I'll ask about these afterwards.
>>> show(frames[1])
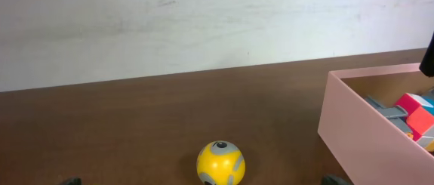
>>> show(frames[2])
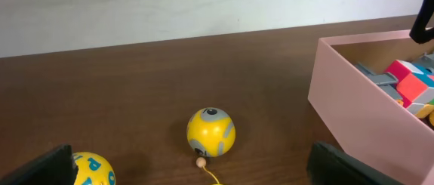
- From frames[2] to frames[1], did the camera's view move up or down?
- up
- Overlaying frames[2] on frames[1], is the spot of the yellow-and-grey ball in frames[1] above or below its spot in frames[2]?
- below
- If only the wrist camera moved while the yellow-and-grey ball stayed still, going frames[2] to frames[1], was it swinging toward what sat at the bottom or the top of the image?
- the top
